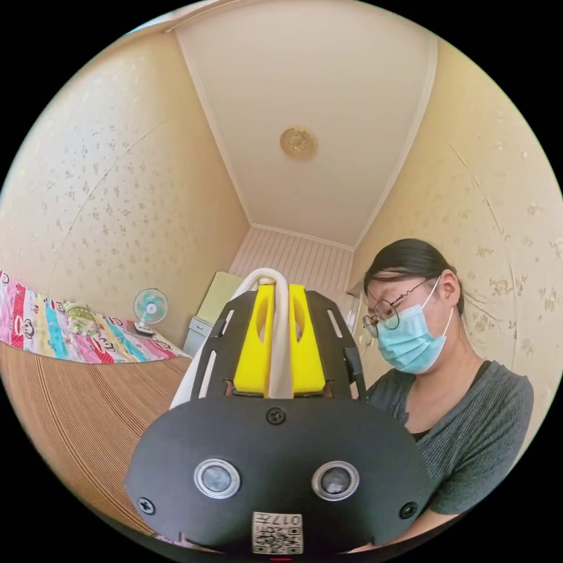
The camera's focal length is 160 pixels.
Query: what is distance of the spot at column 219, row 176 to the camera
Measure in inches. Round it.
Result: Roughly 102 inches
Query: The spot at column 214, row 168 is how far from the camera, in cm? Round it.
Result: Roughly 237 centimeters
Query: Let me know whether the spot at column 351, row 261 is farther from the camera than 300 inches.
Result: No
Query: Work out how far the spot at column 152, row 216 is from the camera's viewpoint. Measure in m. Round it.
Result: Roughly 1.67 meters
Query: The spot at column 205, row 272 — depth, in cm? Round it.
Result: Roughly 320 centimeters
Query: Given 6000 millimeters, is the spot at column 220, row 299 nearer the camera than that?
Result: Yes
